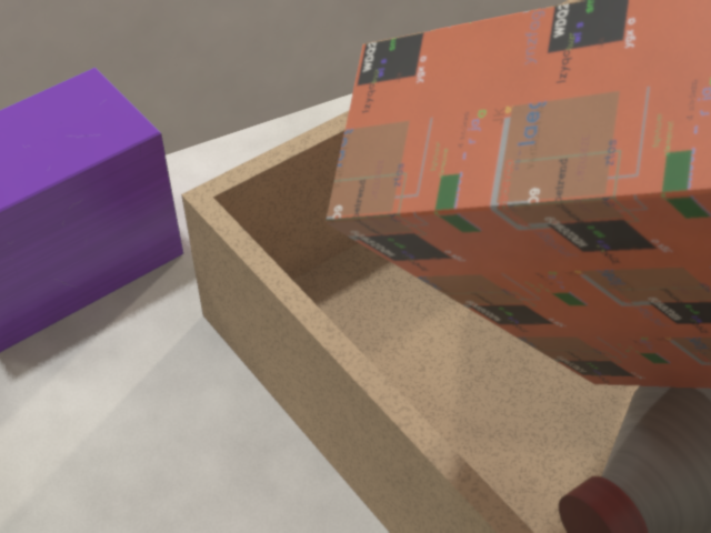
the block near column 44, row 205 depth (from camera) (centimeters): 47.1
the spot at column 198, row 419 depth value (centimeters): 48.1
the spot at column 101, row 356 depth (from camera) (centimeters): 50.3
direct distance the spot at column 360, row 375–the spot at column 101, row 356 (centimeters): 15.1
